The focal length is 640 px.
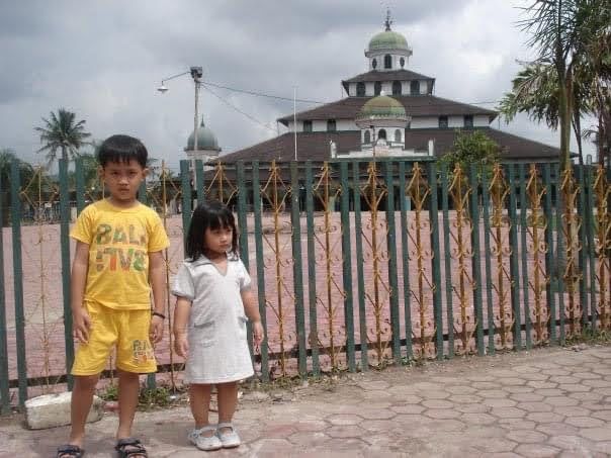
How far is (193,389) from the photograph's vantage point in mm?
3053

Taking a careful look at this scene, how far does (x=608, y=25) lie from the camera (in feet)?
22.7

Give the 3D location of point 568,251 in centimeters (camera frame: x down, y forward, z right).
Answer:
(18, 509, 210)

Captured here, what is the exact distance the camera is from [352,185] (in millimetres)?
4387

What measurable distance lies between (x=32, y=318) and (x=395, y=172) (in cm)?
472

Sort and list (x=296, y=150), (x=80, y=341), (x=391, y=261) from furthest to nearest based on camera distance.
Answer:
(x=296, y=150), (x=391, y=261), (x=80, y=341)

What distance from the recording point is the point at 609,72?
336 inches

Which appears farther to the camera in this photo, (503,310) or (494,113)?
(494,113)

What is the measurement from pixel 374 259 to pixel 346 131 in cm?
4973

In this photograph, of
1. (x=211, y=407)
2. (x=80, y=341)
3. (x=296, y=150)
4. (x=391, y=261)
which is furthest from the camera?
(x=296, y=150)

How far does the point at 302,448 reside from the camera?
3062 mm

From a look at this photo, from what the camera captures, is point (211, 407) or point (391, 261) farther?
point (391, 261)

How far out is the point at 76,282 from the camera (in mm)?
2762

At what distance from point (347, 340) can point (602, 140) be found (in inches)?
386

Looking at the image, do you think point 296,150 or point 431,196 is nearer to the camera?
point 431,196

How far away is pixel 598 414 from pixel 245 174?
8.09ft

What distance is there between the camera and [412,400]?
378 cm

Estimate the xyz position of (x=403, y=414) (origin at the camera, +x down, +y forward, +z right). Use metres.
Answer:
(1.03, 3.55, 0.54)

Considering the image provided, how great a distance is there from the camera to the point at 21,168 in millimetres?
3512

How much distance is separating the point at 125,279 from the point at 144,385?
4.34ft

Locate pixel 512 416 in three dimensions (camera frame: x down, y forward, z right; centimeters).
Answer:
(102, 347, 113)

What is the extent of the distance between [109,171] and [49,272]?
10078 millimetres

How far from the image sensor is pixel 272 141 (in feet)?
166
